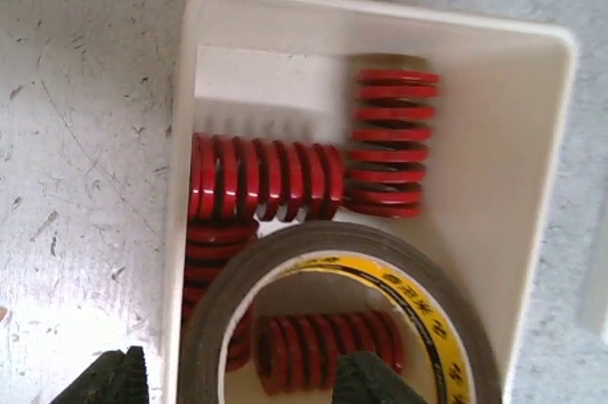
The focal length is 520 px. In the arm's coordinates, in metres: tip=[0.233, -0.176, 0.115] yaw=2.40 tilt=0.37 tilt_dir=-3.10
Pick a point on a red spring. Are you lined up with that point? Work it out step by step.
Red spring: at (301, 346)
Spot straight below the gripper: (186, 262)
Error right in the image: about 0.042 m
Error up in the image: about -0.039 m
Image right, in the arm's axes = (cos(yaw), sin(yaw)) = (cos(2.40), sin(2.40)) = (-0.737, 0.675)
Image up, in the arm's axes = (-sin(yaw), cos(yaw)) = (-0.675, -0.737)
Move = error right * image right + error up * image up = 0.042 * (-0.737, 0.675) + (-0.039) * (-0.675, -0.737) = (-0.005, 0.057) m
Goal = tip + move = (0.233, -0.176) + (-0.005, 0.057) = (0.228, -0.119) m
Length of the move = sqrt((-0.005)^2 + 0.057^2) = 0.057 m
Lined up (within 0.02 m)? 0.057 >= 0.02, so no
